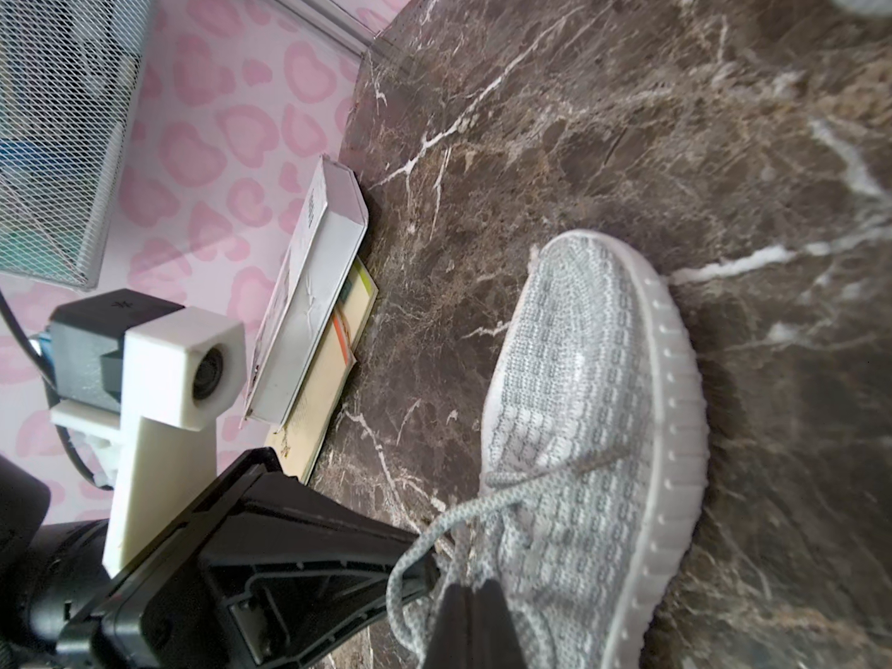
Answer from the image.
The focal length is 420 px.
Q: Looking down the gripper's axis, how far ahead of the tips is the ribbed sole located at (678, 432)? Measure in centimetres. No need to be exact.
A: 5 centimeters
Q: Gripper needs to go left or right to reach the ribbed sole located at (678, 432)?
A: right
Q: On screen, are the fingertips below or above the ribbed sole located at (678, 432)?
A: below
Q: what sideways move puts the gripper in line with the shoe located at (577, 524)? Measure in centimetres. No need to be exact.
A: right 3 centimeters
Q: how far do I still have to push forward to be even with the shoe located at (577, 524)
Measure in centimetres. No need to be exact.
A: 4 centimeters
